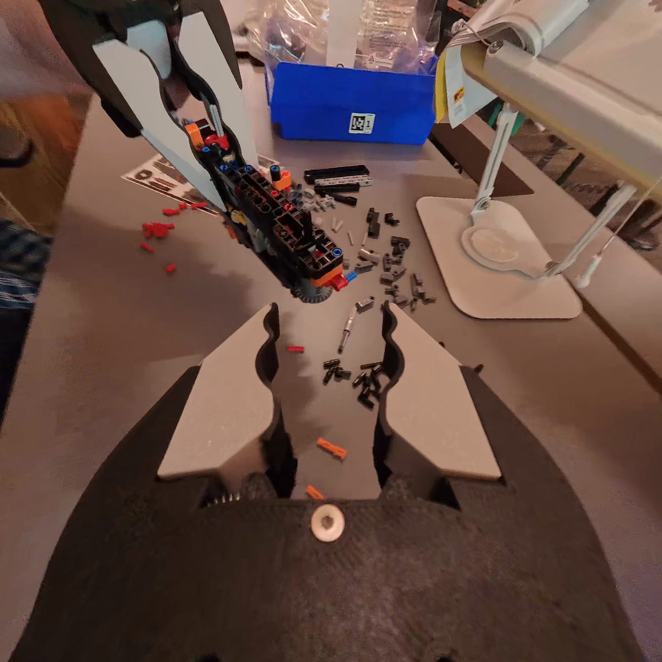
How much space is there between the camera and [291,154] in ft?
1.50

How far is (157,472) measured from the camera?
6.1 cm

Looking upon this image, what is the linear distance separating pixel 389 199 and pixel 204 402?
42.7 cm

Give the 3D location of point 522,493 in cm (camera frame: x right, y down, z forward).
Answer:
(4.0, 3.4, 5.8)

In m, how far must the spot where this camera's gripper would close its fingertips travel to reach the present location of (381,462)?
0.14

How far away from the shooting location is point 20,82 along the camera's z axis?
23.5 cm

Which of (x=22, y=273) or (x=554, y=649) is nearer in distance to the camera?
(x=554, y=649)

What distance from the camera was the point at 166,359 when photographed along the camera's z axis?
250 mm

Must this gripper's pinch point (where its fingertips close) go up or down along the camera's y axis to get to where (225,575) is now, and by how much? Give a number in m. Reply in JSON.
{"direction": "down", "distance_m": 0.053}

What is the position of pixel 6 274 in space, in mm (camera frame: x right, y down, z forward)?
(-321, -55, 275)

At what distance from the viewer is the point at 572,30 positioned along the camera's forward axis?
23.1 centimetres

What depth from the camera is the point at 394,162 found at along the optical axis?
48.0cm

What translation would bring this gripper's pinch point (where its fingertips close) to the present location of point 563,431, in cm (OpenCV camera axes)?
(21.3, 10.8, 10.3)

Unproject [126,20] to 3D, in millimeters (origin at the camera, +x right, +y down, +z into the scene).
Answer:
(-119, -180, 161)

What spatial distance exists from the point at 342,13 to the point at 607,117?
0.35m

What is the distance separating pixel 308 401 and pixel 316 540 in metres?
0.20

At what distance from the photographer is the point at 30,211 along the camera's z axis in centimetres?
66.2

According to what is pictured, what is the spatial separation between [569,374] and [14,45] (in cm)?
56.2

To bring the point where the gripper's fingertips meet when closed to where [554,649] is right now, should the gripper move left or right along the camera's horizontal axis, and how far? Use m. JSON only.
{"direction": "right", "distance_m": 0.029}

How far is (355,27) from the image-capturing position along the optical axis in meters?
0.37

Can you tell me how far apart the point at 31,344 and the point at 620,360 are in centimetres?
58.6

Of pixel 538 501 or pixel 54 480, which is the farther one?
pixel 54 480

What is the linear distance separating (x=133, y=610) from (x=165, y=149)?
9.08 inches

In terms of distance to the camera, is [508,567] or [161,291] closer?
[508,567]

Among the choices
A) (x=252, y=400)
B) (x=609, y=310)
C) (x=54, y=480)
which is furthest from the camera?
(x=609, y=310)

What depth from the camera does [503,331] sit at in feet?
1.02

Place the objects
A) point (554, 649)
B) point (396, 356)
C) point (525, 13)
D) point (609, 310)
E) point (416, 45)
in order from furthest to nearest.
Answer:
point (416, 45), point (609, 310), point (525, 13), point (396, 356), point (554, 649)
